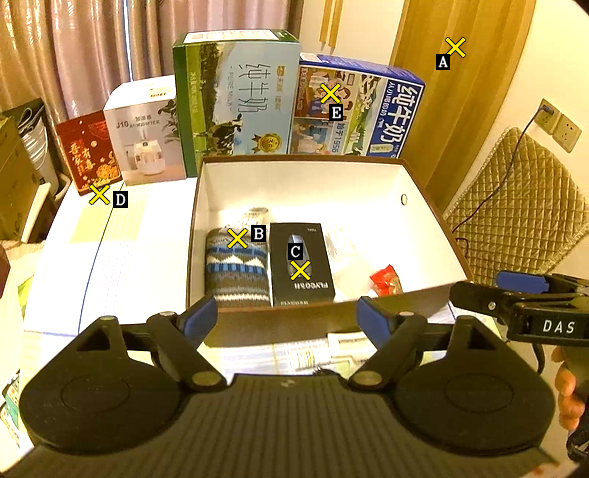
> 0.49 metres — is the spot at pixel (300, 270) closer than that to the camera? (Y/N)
Y.
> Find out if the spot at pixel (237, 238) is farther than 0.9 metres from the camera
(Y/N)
N.
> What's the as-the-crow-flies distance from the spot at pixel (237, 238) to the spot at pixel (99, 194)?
0.332 metres.
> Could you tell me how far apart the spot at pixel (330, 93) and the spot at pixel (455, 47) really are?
0.414 metres.
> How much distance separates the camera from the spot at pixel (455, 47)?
0.487 metres.
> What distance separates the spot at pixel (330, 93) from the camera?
0.478 metres.
